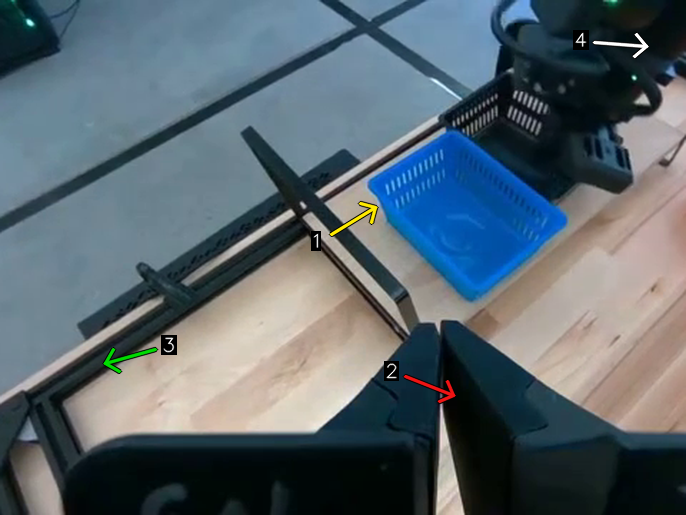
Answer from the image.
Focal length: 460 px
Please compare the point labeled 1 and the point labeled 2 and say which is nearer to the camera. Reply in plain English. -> I'd say the point labeled 2.
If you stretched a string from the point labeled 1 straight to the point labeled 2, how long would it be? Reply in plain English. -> Looks like 45.6 cm.
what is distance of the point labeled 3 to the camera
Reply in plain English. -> Somewhere near 48.4 cm.
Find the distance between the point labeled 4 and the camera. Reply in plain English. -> Approximately 31.5 cm.
